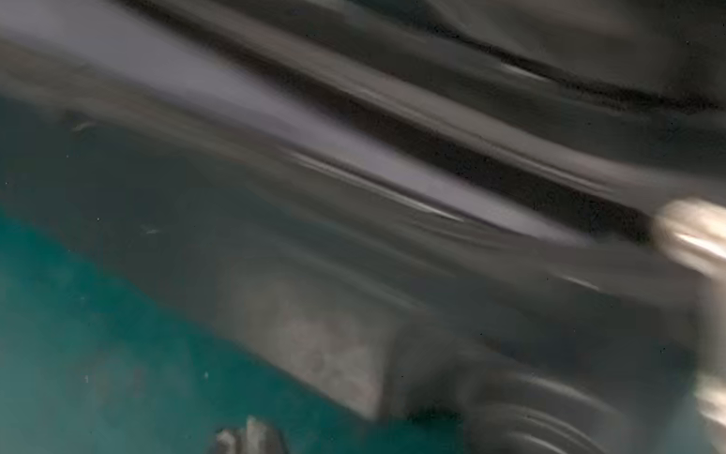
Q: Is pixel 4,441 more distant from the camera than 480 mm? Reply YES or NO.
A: NO.
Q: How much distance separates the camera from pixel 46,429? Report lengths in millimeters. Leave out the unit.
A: 246
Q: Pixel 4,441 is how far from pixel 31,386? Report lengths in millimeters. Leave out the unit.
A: 22
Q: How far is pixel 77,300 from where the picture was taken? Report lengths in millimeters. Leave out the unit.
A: 282
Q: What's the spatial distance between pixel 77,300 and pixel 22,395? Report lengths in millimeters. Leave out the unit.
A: 46
